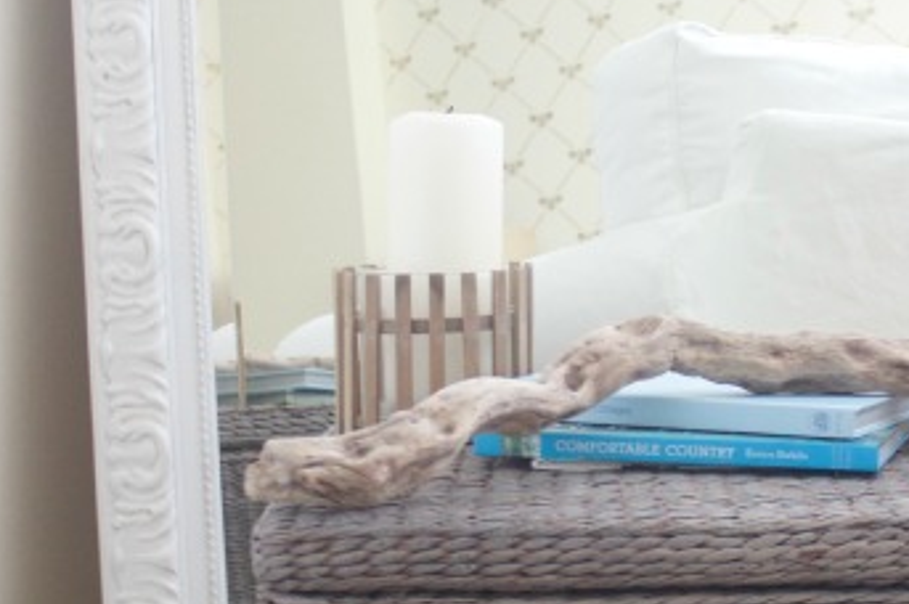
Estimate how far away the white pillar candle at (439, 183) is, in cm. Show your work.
Opposite edges: (445, 112), (445, 275)
Actual size ≈ 12.0 cm
Apparent size = 275 - 112 = 163 px
Focal length ≈ 1980 px
Distance = focal length * actual size / apparent size = 1980 * 12.0 / 163 = 145.8 cm
